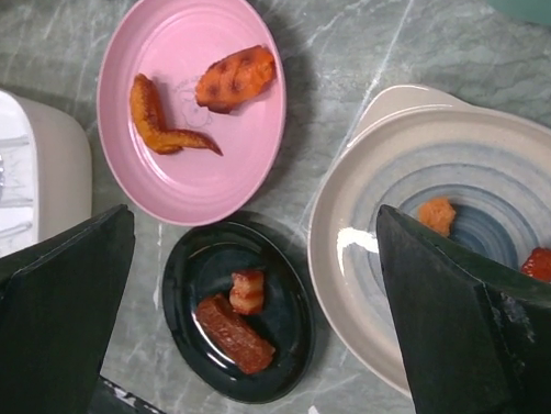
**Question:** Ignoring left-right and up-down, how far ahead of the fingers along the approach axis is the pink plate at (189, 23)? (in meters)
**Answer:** 0.243 m

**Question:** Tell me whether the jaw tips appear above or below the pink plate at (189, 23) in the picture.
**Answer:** below

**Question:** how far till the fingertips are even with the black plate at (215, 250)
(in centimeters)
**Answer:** 9.2 cm

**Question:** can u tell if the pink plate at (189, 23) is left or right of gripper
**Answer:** left

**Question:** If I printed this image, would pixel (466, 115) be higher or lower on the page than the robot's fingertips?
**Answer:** higher

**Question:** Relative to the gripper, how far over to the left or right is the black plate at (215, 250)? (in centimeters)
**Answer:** left: 4.0 cm

